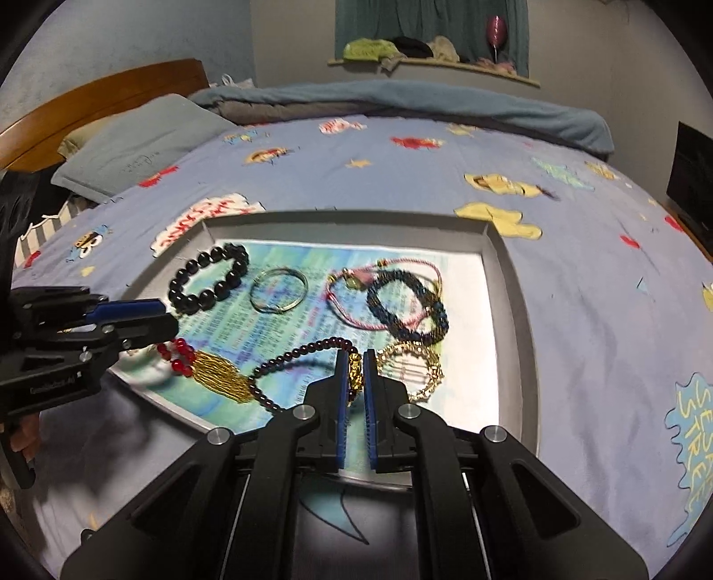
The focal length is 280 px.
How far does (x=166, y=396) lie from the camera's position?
0.143 metres

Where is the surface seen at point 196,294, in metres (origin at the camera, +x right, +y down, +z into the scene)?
(-0.140, 0.002, 0.219)

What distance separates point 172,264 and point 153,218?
0.215 meters

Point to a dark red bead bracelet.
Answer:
(312, 348)

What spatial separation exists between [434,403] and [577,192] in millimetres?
480

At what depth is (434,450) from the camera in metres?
0.062

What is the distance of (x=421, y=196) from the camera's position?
12.63 inches

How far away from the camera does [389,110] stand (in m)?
0.839

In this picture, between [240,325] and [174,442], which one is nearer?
[174,442]

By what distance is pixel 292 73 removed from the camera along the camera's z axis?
165.8cm

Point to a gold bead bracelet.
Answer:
[428,357]

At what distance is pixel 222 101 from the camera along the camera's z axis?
915 millimetres

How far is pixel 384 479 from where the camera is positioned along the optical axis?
90mm

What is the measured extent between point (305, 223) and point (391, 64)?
6.655 ft

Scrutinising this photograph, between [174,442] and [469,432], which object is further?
[174,442]

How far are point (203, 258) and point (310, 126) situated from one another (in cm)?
69.8

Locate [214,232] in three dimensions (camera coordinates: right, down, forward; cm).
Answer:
(-15.3, -6.6, 27.2)

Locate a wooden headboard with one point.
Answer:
(89, 107)

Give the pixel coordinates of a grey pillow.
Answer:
(134, 152)

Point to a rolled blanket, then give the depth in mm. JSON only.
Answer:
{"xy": [401, 103], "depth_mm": 808}

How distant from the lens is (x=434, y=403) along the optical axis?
5.21 inches

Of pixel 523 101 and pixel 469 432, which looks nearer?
pixel 469 432
